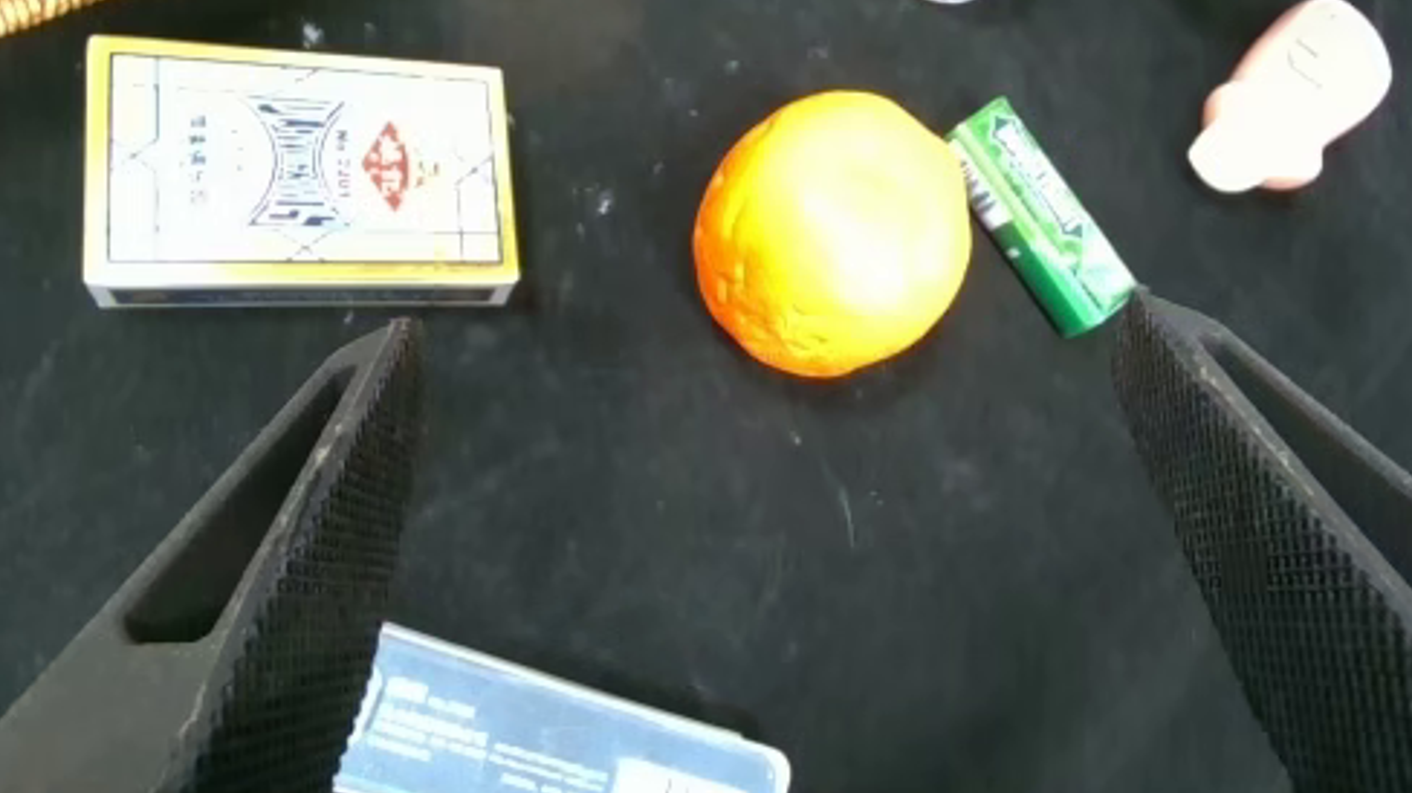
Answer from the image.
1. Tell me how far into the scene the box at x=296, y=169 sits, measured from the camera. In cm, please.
22.3 cm
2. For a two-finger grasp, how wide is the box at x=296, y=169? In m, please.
0.063 m
